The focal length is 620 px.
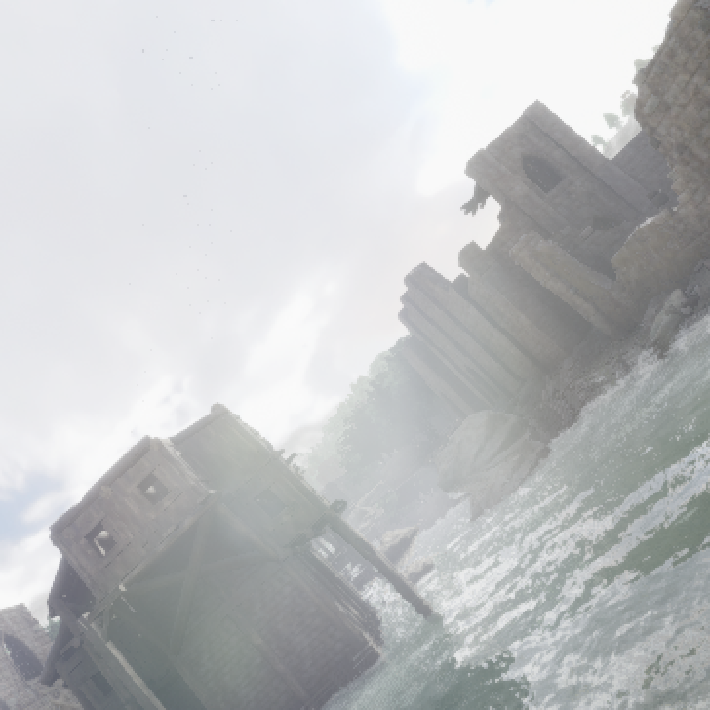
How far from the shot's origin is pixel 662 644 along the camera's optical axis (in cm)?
813

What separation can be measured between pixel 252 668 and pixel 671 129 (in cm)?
2320

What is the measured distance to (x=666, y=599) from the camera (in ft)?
30.2

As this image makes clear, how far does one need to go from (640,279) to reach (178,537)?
2306 cm

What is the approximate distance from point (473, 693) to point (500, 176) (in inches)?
1388

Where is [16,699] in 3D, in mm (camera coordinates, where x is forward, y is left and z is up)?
(26830, 16207, -16483)

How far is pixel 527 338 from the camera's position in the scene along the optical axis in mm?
42082

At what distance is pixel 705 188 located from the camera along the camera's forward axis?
78.9 feet

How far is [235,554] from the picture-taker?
2075cm

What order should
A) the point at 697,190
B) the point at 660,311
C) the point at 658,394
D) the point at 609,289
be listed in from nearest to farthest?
the point at 658,394, the point at 697,190, the point at 660,311, the point at 609,289

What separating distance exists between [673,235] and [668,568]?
64.8 ft

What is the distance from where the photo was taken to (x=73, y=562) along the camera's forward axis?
18.7m

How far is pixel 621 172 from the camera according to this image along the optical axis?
4129cm

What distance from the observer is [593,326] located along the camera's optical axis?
38343mm

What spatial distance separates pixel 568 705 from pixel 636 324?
27.1 meters

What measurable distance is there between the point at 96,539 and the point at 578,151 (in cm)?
3605

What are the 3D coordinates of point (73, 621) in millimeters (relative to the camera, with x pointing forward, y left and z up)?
(20272, 9969, -9417)

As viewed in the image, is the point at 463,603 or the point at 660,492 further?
the point at 463,603

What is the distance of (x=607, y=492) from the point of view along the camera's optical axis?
16898 mm

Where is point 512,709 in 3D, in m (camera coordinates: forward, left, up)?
(9.50, -2.43, -5.57)

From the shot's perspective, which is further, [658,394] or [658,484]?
[658,394]

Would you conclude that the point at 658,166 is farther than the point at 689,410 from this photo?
Yes

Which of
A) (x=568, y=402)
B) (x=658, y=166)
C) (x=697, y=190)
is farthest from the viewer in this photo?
(x=658, y=166)
